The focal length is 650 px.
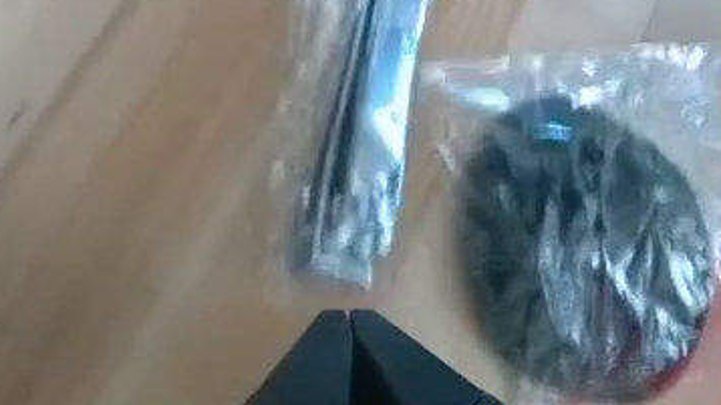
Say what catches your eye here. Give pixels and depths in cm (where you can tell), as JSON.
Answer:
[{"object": "clear packet", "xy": [585, 240]}, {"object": "slim silvery packet", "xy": [357, 87], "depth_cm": 14.0}]

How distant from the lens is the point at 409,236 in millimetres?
146

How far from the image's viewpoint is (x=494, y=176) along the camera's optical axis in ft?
0.53

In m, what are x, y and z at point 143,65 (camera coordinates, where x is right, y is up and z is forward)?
(-0.038, 0.024, 0.113)

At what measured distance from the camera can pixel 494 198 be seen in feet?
0.53

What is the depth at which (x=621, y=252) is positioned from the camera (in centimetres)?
18.5

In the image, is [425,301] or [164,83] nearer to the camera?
[164,83]

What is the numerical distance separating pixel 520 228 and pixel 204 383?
0.287ft

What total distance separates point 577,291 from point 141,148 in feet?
0.39

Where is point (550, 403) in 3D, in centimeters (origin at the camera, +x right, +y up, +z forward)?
(4.8, -5.1, 16.8)

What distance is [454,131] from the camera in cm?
15.6

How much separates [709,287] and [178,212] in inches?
6.97

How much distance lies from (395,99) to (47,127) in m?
0.07

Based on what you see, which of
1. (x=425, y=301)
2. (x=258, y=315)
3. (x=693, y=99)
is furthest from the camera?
(x=693, y=99)

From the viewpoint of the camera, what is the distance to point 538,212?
16.9cm

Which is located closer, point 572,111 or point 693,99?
point 572,111

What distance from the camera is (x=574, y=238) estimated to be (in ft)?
0.57

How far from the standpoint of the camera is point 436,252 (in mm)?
150
